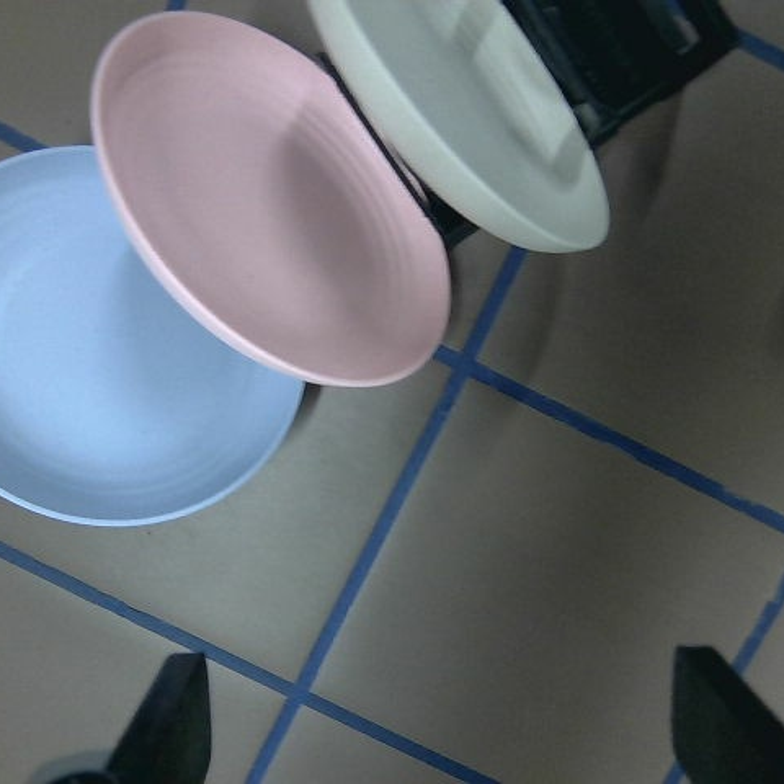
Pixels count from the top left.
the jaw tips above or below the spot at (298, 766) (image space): Above
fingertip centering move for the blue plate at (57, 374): Left by 19 cm / up by 4 cm
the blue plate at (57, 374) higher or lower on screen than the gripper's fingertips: Higher
